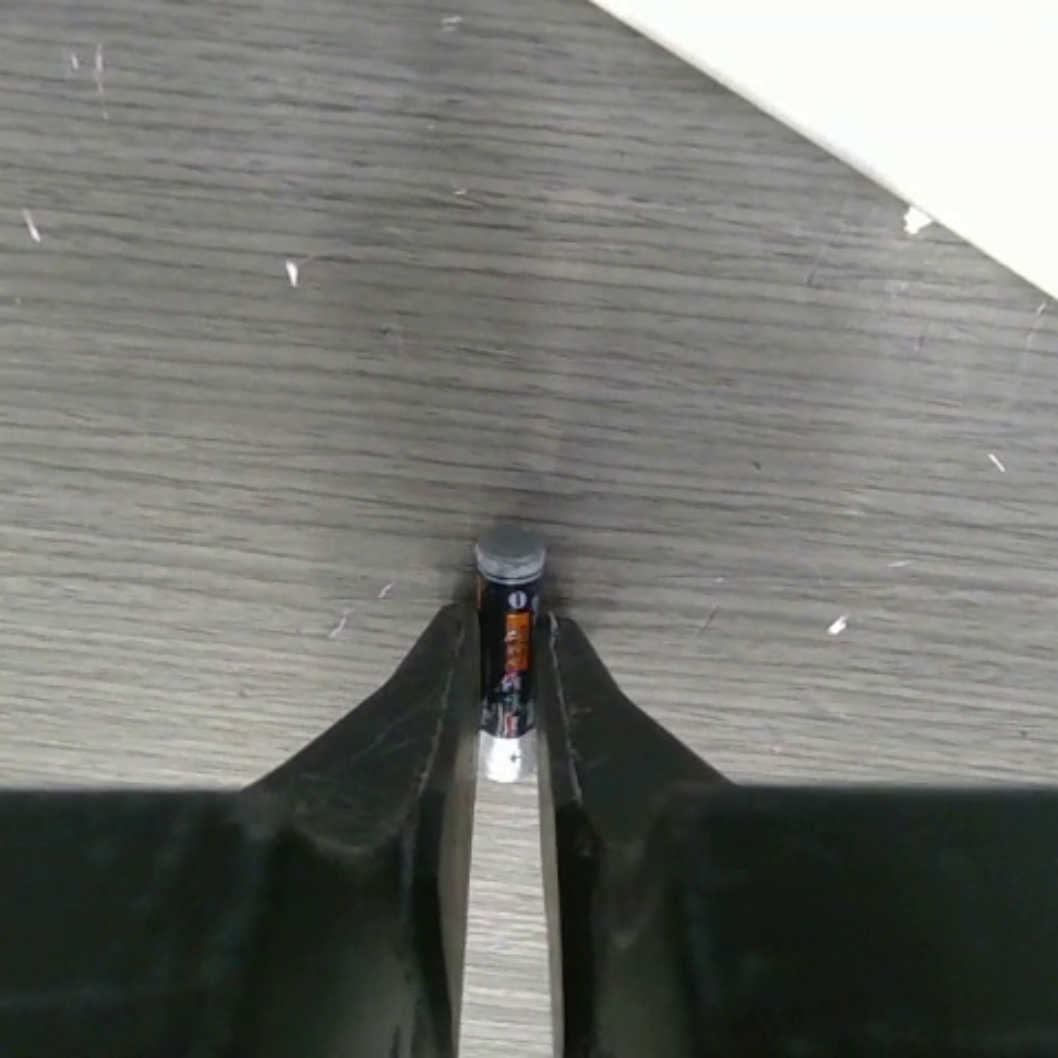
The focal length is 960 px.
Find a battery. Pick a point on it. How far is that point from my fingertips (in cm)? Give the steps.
Where the fingertips would meet: pixel (508, 640), depth ≈ 14.9 cm
Battery: pixel (512, 552), depth ≈ 13.8 cm
Ahead = object depth - fingertip depth = 13.8 - 14.9 = -1.1 cm
Right of the fingertips ≈ 0.1 cm
Down from the fingertips ≈ -1.4 cm
Straight-line distance = √(ahead² + right² + down²) = √((-1.1)² + 0.1² + (-1.4)²) = 1.8 cm
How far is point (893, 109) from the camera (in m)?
0.110
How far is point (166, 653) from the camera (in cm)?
15.7
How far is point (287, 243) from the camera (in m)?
0.124
